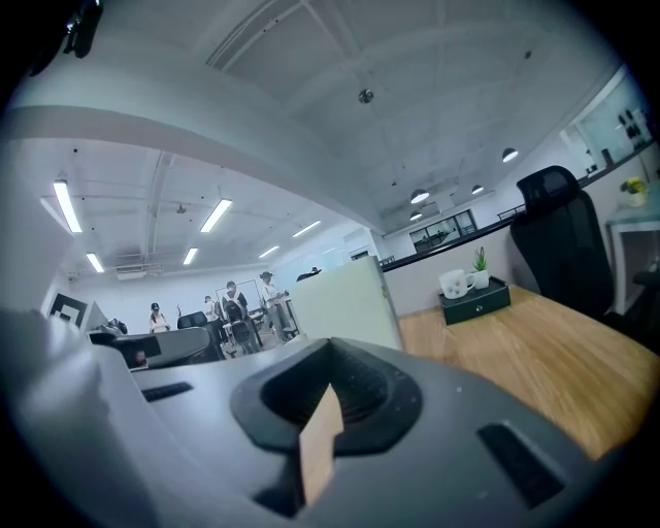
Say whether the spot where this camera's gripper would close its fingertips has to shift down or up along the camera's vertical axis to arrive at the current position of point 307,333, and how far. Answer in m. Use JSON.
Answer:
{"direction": "down", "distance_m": 0.147}

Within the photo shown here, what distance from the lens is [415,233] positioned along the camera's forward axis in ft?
17.41

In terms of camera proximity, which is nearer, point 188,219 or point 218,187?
point 218,187

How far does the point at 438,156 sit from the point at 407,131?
1654mm

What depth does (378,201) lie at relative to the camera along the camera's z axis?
512.6 cm

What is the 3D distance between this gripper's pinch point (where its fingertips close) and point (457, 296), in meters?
0.60

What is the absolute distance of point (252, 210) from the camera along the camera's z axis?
396.2 centimetres

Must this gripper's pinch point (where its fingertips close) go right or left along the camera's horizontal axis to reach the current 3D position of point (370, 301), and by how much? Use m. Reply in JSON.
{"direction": "right", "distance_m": 0.094}

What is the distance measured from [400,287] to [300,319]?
1.712 feet

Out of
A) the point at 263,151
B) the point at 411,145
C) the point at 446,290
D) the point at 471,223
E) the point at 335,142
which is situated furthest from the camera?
the point at 471,223

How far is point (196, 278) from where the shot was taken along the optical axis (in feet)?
14.14

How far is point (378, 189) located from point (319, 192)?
331.4 cm

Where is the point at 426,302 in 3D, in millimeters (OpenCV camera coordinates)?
(460, 199, 654)

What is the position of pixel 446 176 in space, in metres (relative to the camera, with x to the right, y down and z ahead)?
(4.119, -2.955, 4.345)

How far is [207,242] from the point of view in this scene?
4.25 m

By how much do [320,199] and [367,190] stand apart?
288.9cm

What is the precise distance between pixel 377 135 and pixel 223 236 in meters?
5.00

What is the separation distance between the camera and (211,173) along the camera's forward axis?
92.26 inches

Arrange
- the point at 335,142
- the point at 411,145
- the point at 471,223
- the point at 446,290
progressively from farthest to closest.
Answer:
the point at 471,223 > the point at 411,145 > the point at 335,142 > the point at 446,290

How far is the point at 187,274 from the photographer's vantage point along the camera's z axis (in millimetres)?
4149

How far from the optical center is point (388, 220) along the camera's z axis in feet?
18.53

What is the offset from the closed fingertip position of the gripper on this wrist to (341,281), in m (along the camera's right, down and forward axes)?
(0.035, -0.008, 0.232)

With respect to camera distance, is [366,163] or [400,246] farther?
[400,246]

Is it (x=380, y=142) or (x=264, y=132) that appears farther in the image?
(x=380, y=142)

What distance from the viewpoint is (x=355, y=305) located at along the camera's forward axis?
0.33 metres

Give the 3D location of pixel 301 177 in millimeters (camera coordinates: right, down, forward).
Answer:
(-319, -958, 1667)

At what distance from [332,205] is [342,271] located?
7.879 feet
